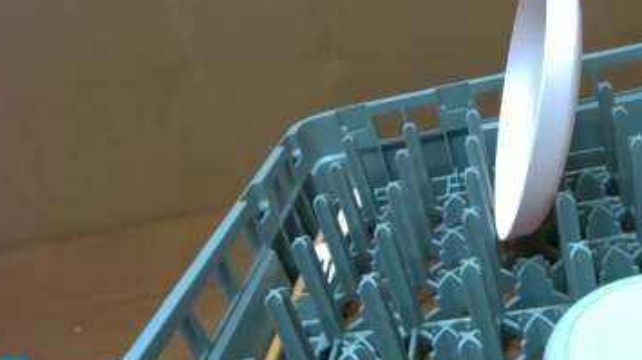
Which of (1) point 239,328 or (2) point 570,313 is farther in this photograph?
(1) point 239,328

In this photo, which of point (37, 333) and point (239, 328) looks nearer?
point (239, 328)

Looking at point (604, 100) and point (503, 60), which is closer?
point (604, 100)

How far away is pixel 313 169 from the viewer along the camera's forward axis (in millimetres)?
524

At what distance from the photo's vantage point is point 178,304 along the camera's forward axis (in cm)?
32.7

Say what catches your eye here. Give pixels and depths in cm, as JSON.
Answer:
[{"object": "cardboard wall", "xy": [196, 22], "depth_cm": 61.8}]

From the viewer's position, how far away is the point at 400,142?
1.664 feet

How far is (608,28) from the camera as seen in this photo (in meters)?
0.524

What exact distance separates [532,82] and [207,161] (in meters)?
0.397

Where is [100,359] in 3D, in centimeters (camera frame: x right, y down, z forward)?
(-17.4, 14.4, 50.0)

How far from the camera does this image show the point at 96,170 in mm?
724

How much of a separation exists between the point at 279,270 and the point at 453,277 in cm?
12.9

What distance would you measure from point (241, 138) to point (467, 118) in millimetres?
285

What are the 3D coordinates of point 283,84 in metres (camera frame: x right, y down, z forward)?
(-0.037, -0.100, 0.625)

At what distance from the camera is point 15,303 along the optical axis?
65.9 cm

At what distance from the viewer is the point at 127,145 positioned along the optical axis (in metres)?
0.700

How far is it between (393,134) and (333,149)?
0.057 meters

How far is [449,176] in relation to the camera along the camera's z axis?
49.4 centimetres
